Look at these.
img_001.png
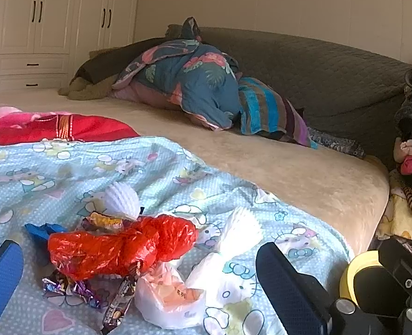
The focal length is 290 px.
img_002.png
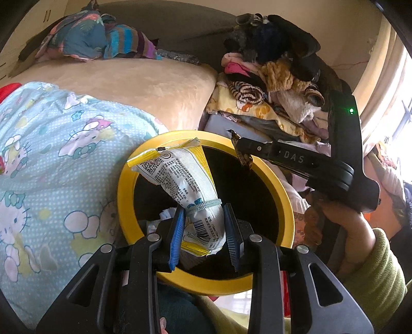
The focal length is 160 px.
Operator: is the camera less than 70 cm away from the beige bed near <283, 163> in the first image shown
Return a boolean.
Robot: False
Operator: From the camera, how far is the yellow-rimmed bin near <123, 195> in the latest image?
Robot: 15.8 cm
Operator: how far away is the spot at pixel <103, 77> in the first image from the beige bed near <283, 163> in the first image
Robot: 115.9 cm
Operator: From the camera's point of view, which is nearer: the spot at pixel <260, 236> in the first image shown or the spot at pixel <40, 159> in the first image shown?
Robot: The spot at pixel <260, 236> in the first image shown
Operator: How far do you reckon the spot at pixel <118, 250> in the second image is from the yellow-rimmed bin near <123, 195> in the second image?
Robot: 10.0 cm
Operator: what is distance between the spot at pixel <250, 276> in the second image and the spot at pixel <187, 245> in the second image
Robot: 9.4 cm
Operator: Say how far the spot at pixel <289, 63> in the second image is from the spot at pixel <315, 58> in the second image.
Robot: 17.7 cm
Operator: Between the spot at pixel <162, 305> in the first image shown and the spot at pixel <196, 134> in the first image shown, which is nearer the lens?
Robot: The spot at pixel <162, 305> in the first image shown
